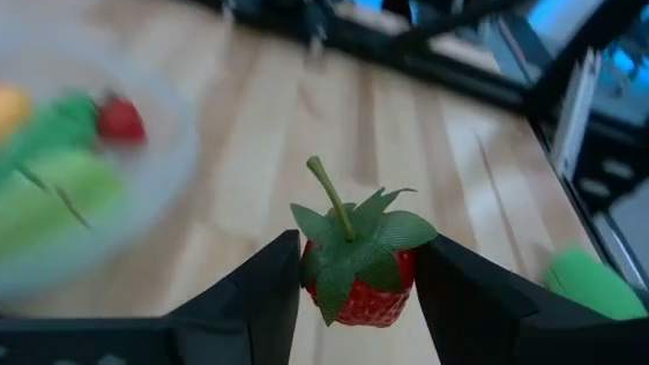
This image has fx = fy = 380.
Checking: how far is pixel (216, 303) from my camera right now? (in cm) No need to be exact. Reply in plain English.
From the lens, pixel (216, 303) is about 6 centimeters away.

Pixel (37, 143) closer than 44 centimeters to the lens?
Yes

Along the viewing direction, how far away is pixel (450, 245)? (in cm) No need to be exact. Reply in plain English.
In this image, the depth of pixel (450, 245) is roughly 9 centimeters.

